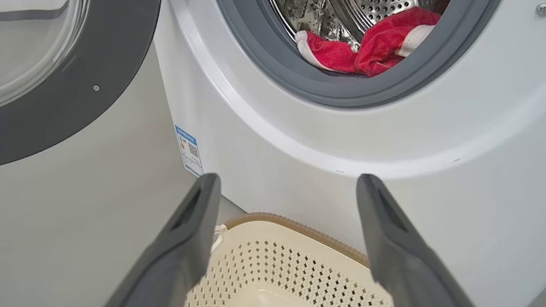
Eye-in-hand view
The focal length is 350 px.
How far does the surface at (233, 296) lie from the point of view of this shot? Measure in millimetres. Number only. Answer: 537
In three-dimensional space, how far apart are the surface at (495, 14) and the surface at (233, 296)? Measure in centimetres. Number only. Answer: 49.1
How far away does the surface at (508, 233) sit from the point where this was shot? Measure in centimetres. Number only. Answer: 30.7
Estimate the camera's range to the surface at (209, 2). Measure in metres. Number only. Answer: 0.468
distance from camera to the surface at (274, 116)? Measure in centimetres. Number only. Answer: 48.6
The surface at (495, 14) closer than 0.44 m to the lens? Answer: yes
